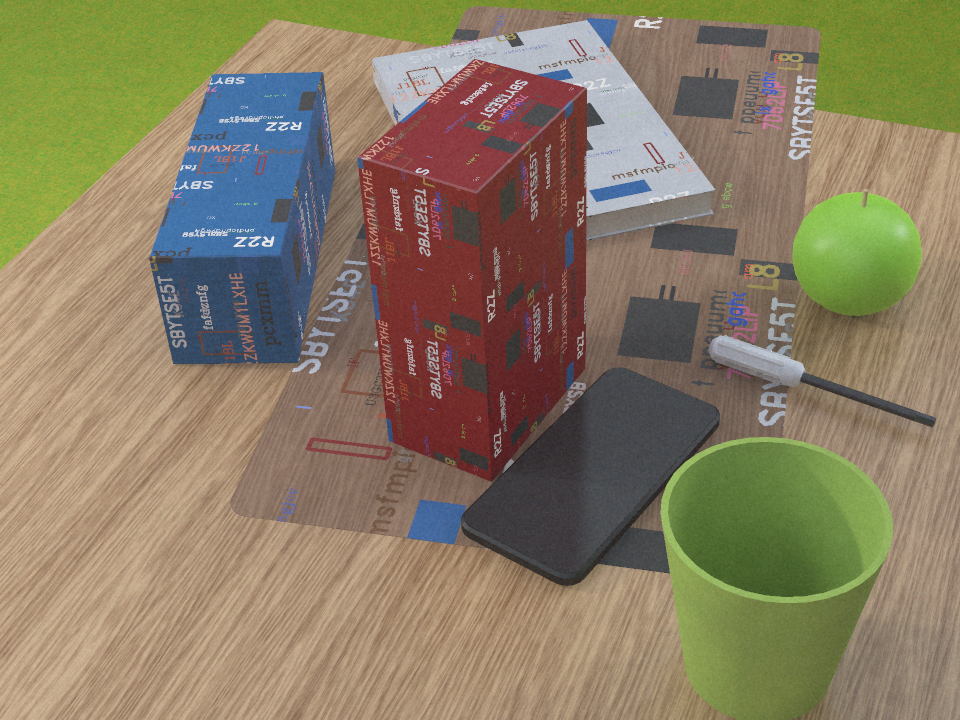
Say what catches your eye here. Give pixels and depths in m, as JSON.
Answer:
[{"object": "phone", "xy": [590, 475], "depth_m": 0.737}, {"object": "cup", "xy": [770, 547], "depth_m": 0.657}]

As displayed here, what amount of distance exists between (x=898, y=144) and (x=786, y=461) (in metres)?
0.41

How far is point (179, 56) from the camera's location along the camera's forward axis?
8.102 ft

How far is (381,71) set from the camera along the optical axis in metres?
1.04

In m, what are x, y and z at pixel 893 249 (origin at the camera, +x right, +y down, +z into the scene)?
(0.220, -0.059, 0.795)

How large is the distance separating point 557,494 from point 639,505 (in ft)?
0.13

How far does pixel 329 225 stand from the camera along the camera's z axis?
927 mm

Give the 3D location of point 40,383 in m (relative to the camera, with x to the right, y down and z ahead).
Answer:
(-0.242, 0.013, 0.822)

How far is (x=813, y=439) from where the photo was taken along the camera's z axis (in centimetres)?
76.3

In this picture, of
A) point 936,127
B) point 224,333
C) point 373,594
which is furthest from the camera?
point 936,127

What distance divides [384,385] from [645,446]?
0.14m

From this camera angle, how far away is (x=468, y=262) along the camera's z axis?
664 millimetres

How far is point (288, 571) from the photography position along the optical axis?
70.9cm

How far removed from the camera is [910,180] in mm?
939

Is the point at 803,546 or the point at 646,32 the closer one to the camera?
the point at 803,546

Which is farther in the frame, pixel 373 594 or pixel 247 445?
pixel 247 445

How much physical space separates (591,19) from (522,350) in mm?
468

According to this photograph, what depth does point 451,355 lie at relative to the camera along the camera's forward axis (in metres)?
0.71
